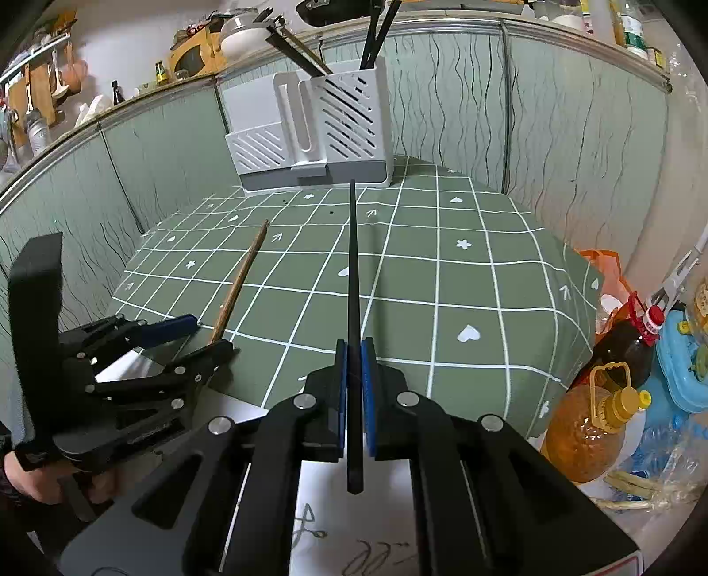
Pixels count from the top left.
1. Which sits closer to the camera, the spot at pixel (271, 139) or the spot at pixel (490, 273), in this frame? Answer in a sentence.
The spot at pixel (490, 273) sits closer.
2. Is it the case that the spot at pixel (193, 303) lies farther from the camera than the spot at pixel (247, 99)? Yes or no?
no
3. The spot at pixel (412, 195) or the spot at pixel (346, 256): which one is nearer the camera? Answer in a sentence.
I'd say the spot at pixel (346, 256).
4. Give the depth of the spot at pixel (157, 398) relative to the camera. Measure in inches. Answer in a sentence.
I'd estimate 4.5 inches.
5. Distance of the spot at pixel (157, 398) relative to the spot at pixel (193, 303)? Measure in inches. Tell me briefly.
Estimated: 5.2 inches.
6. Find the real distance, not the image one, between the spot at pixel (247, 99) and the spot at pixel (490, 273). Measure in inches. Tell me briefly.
Estimated: 15.2 inches.
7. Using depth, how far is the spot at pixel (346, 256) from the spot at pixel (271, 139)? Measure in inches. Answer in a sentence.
I'd say 8.9 inches.
